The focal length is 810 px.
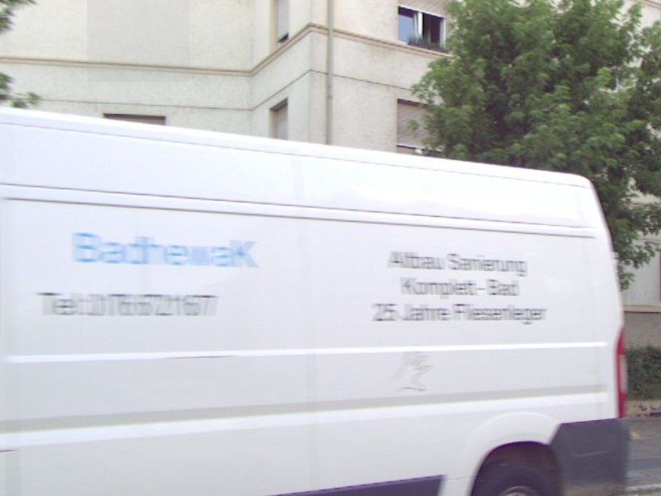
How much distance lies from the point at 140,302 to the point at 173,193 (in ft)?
1.81

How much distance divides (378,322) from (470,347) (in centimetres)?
63

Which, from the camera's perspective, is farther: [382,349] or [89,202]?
[382,349]

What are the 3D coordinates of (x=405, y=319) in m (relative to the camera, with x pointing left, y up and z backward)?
(-0.42, -0.38, -4.48)

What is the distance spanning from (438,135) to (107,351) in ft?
26.8

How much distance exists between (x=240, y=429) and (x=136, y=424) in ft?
1.66

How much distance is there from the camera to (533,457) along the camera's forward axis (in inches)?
197

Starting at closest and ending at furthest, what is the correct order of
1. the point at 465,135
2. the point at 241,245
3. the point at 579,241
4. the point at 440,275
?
the point at 241,245, the point at 440,275, the point at 579,241, the point at 465,135

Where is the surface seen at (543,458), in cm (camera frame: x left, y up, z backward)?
(-136, -129, -499)

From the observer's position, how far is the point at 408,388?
14.4 feet

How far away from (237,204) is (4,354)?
1.29 meters

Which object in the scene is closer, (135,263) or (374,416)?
(135,263)

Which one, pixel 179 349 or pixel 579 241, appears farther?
pixel 579 241

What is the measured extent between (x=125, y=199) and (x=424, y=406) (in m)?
1.89

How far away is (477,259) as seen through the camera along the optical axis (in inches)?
186

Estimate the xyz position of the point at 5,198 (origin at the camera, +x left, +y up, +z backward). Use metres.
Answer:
(1.40, 0.20, -3.64)

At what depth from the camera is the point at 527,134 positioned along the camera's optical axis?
1016 cm

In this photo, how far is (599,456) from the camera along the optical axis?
4952mm

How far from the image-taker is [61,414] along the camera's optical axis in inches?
141

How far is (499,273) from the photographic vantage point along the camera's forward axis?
15.8 feet

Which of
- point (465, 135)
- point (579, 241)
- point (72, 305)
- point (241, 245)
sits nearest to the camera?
point (72, 305)

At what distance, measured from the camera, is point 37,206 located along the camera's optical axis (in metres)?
3.70

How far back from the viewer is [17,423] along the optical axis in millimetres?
3502
